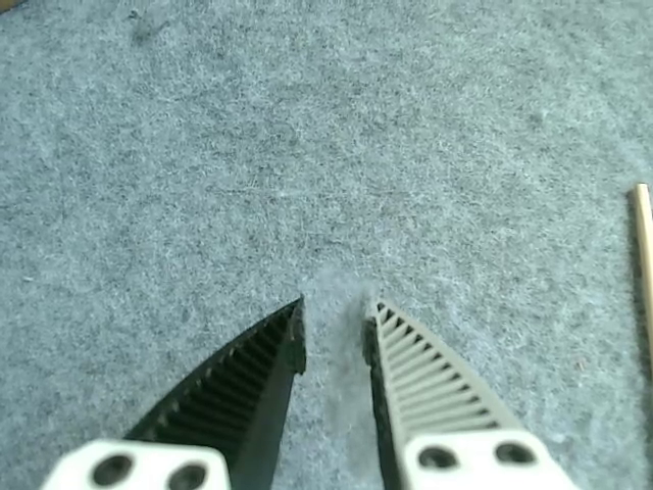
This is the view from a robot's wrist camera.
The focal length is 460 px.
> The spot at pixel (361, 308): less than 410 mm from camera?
yep
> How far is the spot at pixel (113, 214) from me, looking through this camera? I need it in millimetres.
approx. 190 mm
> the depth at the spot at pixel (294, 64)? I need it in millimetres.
approx. 203 mm
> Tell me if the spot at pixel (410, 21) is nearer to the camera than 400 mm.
yep
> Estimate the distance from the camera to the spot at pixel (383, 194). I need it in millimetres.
approx. 190 mm
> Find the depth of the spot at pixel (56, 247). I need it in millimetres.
approx. 187 mm
